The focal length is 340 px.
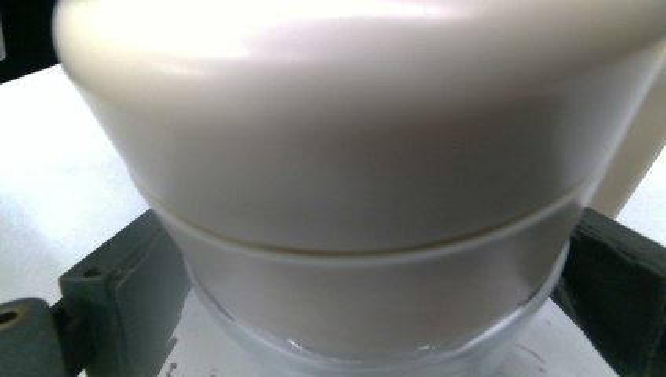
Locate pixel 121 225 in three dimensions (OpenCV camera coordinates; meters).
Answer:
(-0.107, 0.019, 0.173)

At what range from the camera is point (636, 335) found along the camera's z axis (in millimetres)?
62

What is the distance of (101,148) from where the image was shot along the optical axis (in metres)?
0.225

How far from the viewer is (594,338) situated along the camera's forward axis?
70 mm

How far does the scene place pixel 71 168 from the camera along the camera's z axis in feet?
0.700

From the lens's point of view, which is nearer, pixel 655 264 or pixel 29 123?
pixel 655 264

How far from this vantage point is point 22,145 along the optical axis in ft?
0.788

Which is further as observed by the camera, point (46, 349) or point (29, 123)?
point (29, 123)

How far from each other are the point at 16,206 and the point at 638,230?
12.10 inches

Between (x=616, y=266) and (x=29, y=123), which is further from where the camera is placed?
(x=29, y=123)

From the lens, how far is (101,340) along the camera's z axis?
61 millimetres

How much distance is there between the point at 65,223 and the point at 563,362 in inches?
8.98

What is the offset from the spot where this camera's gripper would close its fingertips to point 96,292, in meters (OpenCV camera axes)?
(-0.049, 0.011, -0.055)

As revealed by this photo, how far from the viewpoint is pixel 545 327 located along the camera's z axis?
0.373ft

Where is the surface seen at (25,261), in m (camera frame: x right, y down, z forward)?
(-0.149, 0.036, 0.165)

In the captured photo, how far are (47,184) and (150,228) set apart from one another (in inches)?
7.44

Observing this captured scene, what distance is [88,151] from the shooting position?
0.735 ft

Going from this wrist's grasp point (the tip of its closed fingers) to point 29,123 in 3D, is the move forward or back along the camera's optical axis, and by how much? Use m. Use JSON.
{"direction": "forward", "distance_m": 0.149}

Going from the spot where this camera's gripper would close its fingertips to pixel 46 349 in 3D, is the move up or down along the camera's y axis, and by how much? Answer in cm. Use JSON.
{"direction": "down", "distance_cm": 1.9}

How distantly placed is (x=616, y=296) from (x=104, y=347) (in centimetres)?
9.5

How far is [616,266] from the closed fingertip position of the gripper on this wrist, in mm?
67

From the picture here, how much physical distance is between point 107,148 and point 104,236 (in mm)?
82

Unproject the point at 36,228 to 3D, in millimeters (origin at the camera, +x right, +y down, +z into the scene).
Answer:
(-156, 21, 179)

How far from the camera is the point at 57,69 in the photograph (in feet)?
1.089

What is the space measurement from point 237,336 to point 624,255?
4.47 inches
